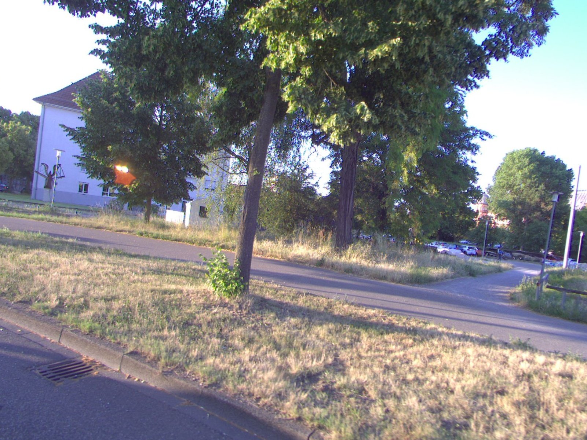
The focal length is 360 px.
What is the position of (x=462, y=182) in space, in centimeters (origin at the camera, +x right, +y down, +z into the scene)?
(970, -205, 2050)

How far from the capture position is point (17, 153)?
71372 millimetres

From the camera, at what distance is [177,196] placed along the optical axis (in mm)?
17467

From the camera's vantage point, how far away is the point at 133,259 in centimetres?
917

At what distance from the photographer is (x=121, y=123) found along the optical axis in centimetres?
1573

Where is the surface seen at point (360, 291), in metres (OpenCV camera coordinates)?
(1.64, 1.69, 8.78)

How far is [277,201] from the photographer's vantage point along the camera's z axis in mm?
22767

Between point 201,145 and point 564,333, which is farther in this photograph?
point 201,145

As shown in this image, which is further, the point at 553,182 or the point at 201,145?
the point at 553,182

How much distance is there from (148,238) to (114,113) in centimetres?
545

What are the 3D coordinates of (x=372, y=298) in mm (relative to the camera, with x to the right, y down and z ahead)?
(1786, 1719, 8116)

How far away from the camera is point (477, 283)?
14.0 meters

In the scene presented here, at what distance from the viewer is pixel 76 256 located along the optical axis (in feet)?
28.5

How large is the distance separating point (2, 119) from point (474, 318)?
102757 millimetres

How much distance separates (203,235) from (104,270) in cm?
832

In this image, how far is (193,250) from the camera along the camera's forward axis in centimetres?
1262

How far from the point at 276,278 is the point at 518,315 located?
5.86 meters

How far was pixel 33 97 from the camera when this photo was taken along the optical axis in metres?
45.0

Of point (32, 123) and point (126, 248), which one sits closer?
point (126, 248)

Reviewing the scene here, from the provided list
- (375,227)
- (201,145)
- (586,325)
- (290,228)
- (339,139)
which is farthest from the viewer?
(290,228)

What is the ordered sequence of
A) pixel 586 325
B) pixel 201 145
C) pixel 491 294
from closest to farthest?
1. pixel 586 325
2. pixel 491 294
3. pixel 201 145

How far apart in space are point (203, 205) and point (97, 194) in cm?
2770

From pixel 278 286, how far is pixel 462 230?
209ft
